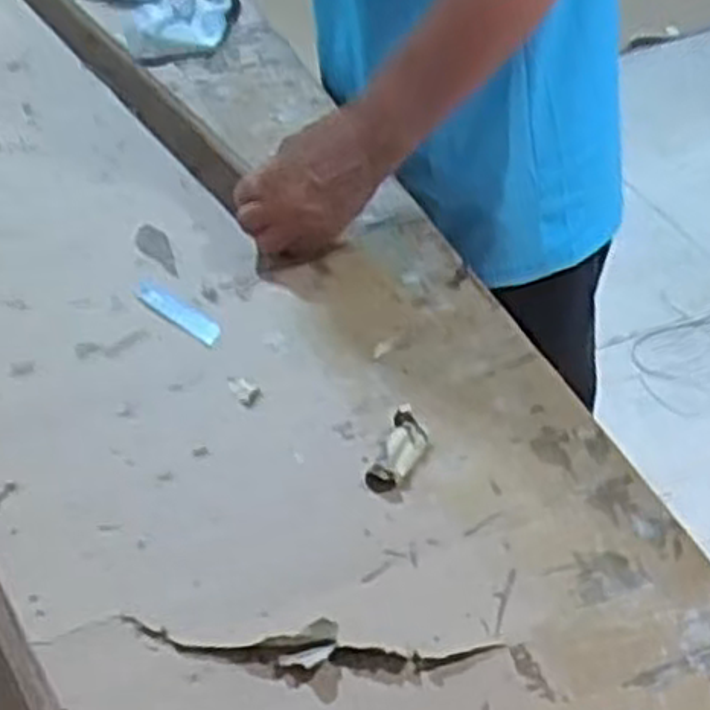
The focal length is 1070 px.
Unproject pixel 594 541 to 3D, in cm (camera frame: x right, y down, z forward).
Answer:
(13.1, 10.1, 56.7)

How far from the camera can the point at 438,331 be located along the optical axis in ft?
2.40

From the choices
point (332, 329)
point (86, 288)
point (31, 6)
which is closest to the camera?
point (332, 329)

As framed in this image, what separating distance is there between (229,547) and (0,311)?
312 mm

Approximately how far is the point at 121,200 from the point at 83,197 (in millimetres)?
33

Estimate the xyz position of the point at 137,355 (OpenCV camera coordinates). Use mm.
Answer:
(-149, 3, 752)

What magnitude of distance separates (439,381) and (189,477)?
0.558 feet

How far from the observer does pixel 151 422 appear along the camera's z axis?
0.69 meters

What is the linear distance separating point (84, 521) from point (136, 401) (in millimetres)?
108

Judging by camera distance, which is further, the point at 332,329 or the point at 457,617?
the point at 332,329

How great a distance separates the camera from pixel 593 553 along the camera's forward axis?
0.56 m

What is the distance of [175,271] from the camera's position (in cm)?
82.3

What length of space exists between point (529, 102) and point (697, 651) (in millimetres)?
562

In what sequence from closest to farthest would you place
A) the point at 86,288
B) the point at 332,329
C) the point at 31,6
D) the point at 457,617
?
the point at 457,617
the point at 332,329
the point at 86,288
the point at 31,6

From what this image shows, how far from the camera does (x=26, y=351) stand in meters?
0.76

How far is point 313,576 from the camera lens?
1.872 ft

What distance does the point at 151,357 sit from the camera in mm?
747

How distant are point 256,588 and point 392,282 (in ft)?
0.94

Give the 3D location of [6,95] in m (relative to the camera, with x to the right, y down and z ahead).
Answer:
(-0.328, -0.240, 1.077)

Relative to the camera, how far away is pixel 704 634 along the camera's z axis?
51.1 cm

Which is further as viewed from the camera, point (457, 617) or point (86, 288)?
point (86, 288)

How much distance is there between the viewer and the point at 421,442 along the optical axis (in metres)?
0.64
